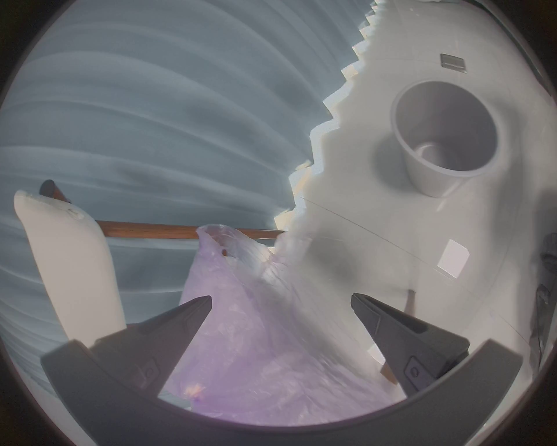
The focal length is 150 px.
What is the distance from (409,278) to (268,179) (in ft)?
1.87

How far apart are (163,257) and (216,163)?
13.91 inches

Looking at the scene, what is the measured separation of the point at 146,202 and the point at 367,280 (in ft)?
2.32

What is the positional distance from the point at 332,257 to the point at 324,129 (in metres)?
0.56

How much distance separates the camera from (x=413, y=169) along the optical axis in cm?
26.2

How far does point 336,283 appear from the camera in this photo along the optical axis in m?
0.50

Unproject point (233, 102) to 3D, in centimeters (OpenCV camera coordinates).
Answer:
(-11.4, -30.6, 30.8)

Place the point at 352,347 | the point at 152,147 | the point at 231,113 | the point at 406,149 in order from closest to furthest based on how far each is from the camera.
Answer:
1. the point at 406,149
2. the point at 152,147
3. the point at 231,113
4. the point at 352,347

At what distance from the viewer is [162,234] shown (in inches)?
9.58

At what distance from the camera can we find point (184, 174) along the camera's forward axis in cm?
32.0

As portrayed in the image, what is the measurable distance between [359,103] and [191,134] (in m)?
0.65

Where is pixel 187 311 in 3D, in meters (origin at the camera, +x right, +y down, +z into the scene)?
(-0.045, 0.044, 0.061)

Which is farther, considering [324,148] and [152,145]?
[324,148]

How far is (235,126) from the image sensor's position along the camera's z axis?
37.3 centimetres

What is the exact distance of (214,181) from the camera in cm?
37.9

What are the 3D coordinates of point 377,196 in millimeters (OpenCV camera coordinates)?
(326, -88, 437)

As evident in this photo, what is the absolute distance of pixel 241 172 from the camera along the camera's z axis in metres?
0.46

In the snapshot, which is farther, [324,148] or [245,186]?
[324,148]

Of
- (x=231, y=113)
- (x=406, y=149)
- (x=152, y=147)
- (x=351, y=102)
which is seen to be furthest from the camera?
(x=351, y=102)

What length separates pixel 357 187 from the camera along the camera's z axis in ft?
1.60

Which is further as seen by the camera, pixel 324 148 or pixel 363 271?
pixel 324 148

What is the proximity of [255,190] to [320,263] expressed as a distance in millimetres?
360

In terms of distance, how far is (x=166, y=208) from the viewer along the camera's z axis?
14.64 inches
